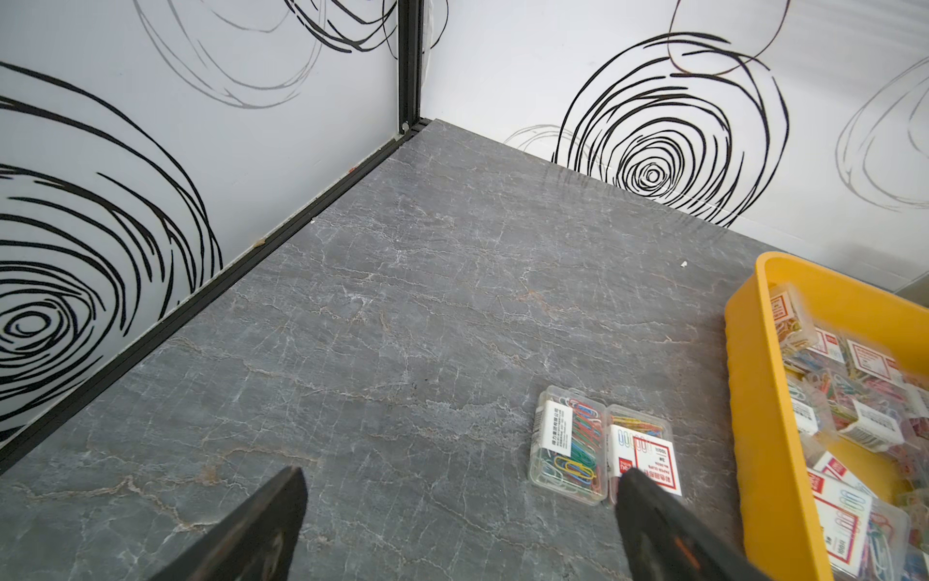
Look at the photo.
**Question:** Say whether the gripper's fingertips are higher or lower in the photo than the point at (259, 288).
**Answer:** lower

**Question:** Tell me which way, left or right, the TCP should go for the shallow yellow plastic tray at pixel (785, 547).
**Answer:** right

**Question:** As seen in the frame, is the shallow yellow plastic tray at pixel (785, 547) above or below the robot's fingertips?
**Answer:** below

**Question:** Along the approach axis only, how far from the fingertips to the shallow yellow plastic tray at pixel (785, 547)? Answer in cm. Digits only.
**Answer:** 4.5

